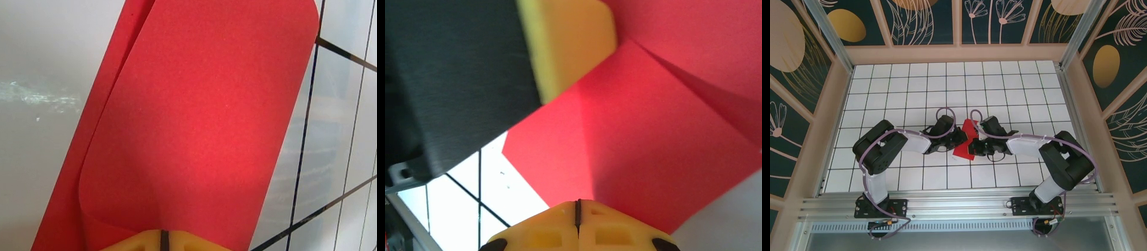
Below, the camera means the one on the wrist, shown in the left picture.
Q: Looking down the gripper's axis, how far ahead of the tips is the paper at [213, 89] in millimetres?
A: 32
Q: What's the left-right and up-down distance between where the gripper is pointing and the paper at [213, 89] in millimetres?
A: right 15, then up 35
